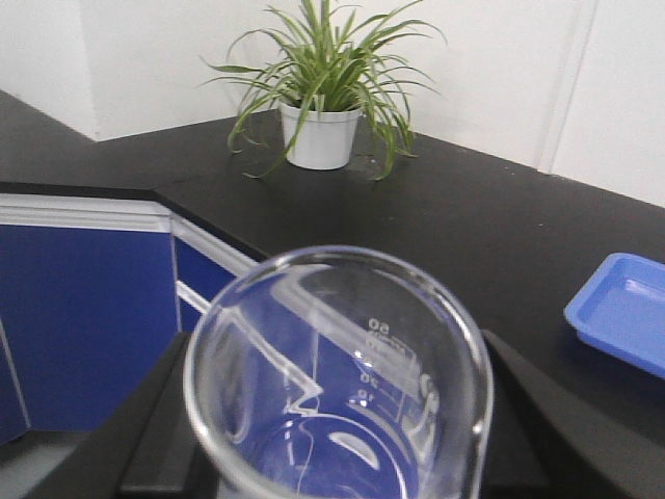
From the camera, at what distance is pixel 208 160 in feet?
3.65

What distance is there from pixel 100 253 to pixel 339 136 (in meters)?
0.53

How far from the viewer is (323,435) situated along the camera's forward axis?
12.3cm

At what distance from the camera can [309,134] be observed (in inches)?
42.16

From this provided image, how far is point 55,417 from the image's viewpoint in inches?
47.80

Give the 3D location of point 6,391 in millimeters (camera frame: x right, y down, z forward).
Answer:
(-726, 353, 1153)

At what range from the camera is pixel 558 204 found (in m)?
1.03

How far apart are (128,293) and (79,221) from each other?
0.18m

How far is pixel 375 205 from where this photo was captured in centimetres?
97.4

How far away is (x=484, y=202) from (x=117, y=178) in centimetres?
71.3

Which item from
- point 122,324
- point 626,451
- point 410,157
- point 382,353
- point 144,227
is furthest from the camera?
point 410,157

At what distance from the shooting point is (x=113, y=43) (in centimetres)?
110.4

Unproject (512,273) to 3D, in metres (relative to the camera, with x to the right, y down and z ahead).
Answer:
(0.268, 0.062, 0.777)

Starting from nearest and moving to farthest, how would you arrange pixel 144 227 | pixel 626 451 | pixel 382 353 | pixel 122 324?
pixel 626 451
pixel 382 353
pixel 144 227
pixel 122 324

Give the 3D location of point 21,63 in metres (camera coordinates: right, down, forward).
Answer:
(-0.790, -0.427, 1.314)

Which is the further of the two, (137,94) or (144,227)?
(137,94)

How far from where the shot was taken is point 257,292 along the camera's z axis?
0.11m

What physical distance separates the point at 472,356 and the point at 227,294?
0.05m

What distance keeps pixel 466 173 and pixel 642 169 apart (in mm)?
353

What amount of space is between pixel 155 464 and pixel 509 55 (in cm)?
128.0

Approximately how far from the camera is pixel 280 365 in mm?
116

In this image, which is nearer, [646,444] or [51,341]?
[646,444]

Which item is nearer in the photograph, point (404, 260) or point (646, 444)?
point (646, 444)
